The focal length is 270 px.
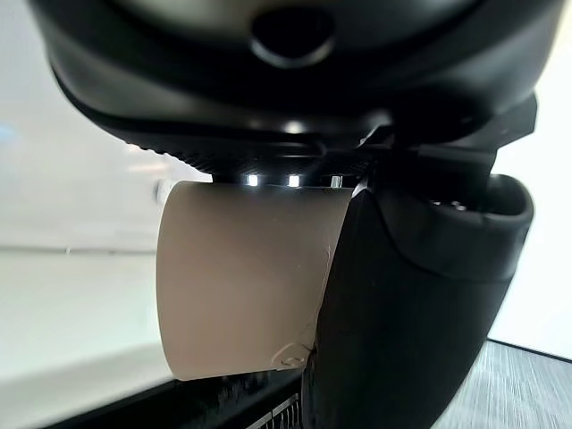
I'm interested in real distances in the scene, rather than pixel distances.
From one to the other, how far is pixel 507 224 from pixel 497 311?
0.95 inches

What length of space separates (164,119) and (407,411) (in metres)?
0.095

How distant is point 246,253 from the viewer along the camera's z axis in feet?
0.305

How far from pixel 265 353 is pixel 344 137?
75 millimetres

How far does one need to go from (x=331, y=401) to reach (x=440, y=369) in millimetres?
32

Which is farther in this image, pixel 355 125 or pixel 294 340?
pixel 294 340

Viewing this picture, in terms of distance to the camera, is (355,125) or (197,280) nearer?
(355,125)

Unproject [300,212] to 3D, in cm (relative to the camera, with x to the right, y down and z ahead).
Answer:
(0.1, -0.5, 9.8)

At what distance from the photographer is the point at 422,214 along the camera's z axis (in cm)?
6.0

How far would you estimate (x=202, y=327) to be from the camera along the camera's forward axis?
90 mm

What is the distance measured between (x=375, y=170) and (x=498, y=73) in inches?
1.14

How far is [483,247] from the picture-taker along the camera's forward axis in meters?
0.061

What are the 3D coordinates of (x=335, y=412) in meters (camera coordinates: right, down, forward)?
(0.011, 0.054, 0.078)

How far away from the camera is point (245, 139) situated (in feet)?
0.201

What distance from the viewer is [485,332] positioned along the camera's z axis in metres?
0.070

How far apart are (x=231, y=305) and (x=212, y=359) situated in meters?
0.020

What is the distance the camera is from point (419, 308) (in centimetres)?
6.6

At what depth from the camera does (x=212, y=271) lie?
0.298 ft

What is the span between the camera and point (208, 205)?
0.093m

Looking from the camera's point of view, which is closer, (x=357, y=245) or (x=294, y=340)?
(x=357, y=245)

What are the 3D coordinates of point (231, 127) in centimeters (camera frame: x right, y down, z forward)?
(-1.4, -2.1, 5.9)
